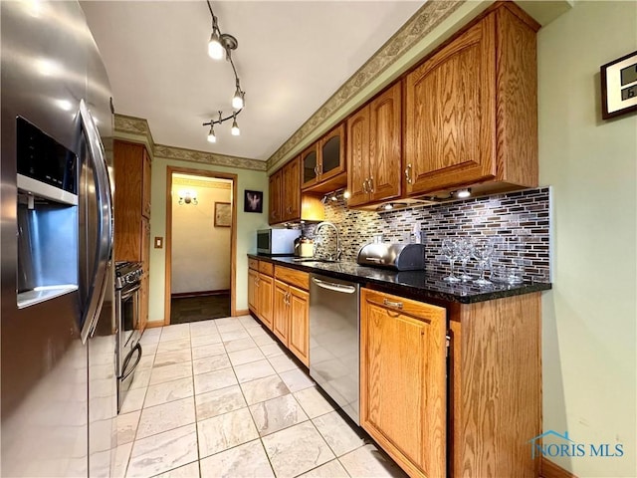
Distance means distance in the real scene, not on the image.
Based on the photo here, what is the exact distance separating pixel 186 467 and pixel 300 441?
558 mm

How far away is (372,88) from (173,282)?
4967 millimetres

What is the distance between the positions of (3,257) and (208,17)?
160 cm

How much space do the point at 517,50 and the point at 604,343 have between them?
1.33 meters

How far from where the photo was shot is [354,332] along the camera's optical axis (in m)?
1.45

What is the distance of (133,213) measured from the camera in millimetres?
2701

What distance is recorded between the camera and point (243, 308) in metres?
3.86

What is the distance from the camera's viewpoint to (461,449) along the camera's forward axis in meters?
0.96

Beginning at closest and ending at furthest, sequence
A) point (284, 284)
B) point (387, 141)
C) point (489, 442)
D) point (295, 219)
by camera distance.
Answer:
point (489, 442), point (387, 141), point (284, 284), point (295, 219)

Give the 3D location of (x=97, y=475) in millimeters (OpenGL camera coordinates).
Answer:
(-738, -788, -857)

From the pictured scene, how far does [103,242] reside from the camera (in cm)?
80

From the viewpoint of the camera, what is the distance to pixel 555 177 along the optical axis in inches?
47.5

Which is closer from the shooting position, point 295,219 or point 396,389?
point 396,389

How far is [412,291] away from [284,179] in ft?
8.83

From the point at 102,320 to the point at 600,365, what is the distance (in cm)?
198

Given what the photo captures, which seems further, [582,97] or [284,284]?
[284,284]

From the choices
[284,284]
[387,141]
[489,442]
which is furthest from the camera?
[284,284]

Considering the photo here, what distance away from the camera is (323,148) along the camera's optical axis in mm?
2508

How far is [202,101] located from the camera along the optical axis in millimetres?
2291

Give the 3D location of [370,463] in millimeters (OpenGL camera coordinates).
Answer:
(258, -1107, -1270)

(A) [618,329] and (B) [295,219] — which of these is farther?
(B) [295,219]

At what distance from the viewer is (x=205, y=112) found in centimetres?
249

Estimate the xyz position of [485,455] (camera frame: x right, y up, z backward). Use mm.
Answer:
(653, -849, -1009)
